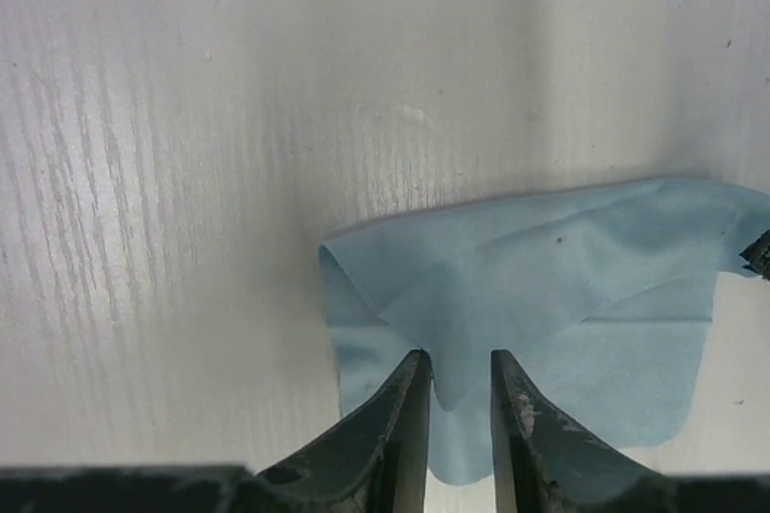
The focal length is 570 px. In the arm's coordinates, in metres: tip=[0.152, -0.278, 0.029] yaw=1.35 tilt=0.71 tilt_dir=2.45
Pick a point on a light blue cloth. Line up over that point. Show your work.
Light blue cloth: pixel (560, 293)
Where the gripper would land: (438, 344)
Offset right in the image ≈ 0.040 m
Offset up in the image ≈ 0.011 m
Image right, in the arm's axes = (cos(yaw), sin(yaw)) = (cos(1.35), sin(1.35)) = (0.219, 0.976)
Image up, in the arm's axes = (-sin(yaw), cos(yaw)) = (-0.976, 0.219)
Move = offset right · image right + offset up · image up = 0.040 · (0.219, 0.976) + 0.011 · (-0.976, 0.219) = (-0.002, 0.041) m
New position = tip + move = (0.152, -0.278) + (-0.002, 0.041) = (0.150, -0.237) m
Distance to move = √((-0.002)² + 0.041²) = 0.041 m
Lined up before the move (within 0.02 m)? 0.041 ≥ 0.02, so no
